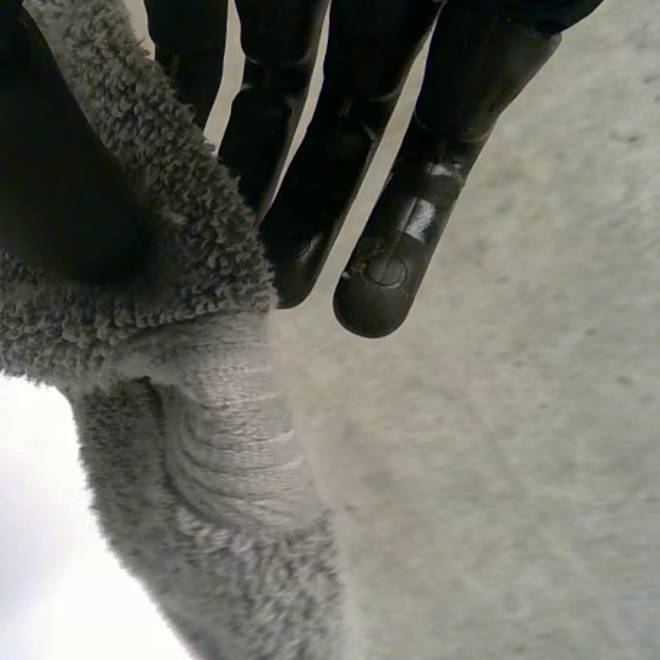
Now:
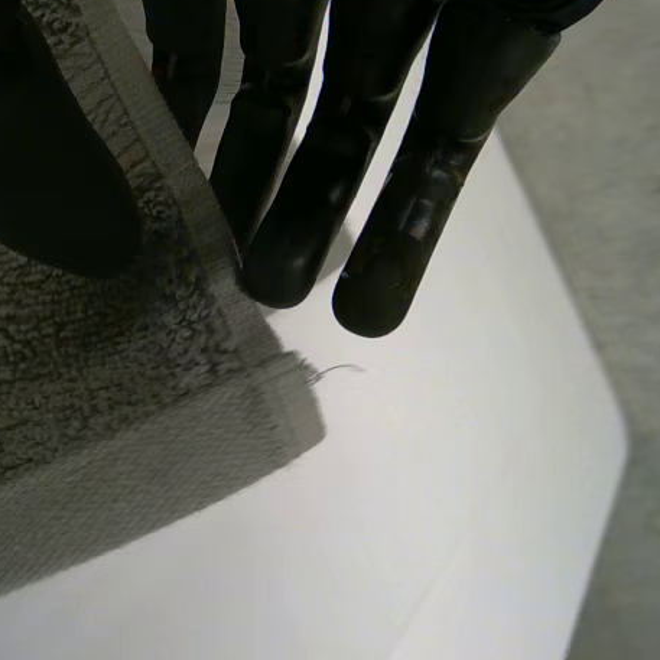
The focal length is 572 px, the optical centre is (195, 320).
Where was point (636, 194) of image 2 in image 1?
[334, 511]
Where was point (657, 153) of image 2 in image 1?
[340, 483]
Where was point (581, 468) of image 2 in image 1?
out of view
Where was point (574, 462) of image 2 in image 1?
out of view
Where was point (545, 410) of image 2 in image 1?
out of view
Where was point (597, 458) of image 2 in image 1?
out of view
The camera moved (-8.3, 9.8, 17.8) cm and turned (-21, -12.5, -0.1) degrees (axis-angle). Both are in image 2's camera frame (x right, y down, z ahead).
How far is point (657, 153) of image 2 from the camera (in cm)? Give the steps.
In image 1: (340, 483)
Lens distortion: too large to triangulate
Depth by eye ~ 52.3 cm
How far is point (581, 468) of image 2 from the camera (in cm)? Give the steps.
In image 1: out of view, so can't triangulate
Depth by eye ~ 49.9 cm
